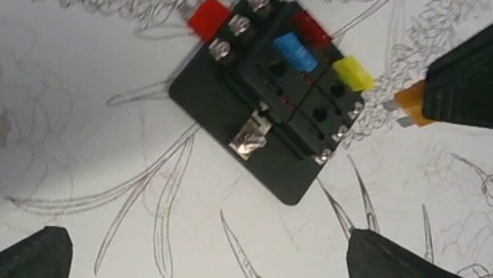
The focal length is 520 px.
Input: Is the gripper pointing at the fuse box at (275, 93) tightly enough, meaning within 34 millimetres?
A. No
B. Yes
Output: A.
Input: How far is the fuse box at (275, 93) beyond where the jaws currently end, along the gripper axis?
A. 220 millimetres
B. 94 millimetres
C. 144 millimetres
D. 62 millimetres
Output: B.
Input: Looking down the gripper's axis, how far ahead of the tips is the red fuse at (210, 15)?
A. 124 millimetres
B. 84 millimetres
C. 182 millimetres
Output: A.
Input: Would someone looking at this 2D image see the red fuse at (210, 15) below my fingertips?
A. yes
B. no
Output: B.
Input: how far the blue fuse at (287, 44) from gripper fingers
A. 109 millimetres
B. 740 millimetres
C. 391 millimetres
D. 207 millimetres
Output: A.
